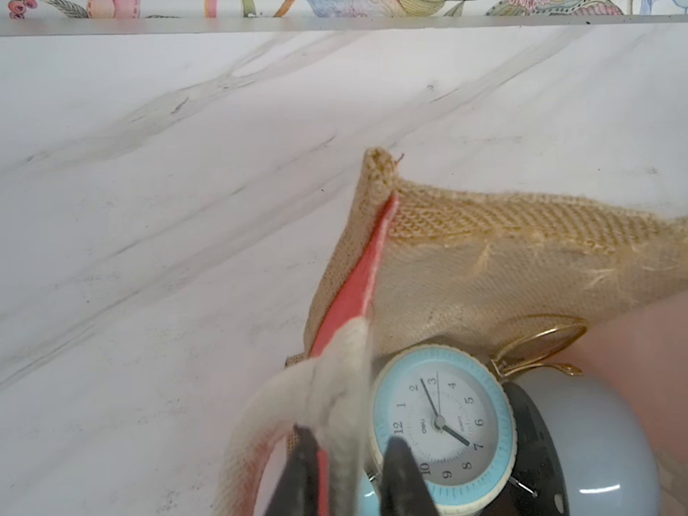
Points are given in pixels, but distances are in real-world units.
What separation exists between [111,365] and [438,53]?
15.27 inches

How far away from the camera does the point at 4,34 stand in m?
0.42

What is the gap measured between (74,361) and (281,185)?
0.18 m

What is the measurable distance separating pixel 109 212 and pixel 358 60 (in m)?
0.26

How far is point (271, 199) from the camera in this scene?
38.2 cm

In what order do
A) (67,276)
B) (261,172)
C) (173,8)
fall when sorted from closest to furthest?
1. (67,276)
2. (261,172)
3. (173,8)

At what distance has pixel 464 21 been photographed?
20.39 inches

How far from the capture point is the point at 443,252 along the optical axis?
0.15 metres

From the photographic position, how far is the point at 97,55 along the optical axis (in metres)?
0.40

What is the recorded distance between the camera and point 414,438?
0.851 feet

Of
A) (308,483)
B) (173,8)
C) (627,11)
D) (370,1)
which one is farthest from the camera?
(627,11)

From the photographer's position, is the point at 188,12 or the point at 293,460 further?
the point at 188,12

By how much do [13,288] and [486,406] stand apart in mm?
307

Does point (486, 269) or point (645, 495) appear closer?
point (486, 269)

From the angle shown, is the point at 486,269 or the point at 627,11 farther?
the point at 627,11

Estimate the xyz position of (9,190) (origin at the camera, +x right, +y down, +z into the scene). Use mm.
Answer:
(-244, -48, 350)

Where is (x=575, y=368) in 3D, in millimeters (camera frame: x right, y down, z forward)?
(121, 53, 256)

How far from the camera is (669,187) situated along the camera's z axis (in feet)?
1.50

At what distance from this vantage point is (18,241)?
339 millimetres

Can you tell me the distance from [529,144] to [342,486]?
426 millimetres

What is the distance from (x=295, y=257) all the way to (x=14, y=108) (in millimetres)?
251

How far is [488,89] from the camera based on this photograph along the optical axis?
0.46 m

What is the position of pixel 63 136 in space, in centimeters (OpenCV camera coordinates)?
(-22.0, -9.1, 37.2)
